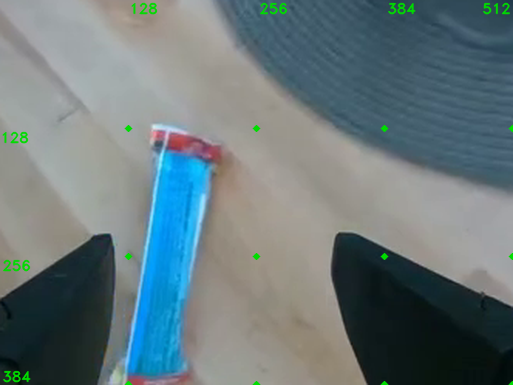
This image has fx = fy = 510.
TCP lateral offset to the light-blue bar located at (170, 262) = left by 1.9 centimeters
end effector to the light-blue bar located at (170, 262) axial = 11.7 centimeters
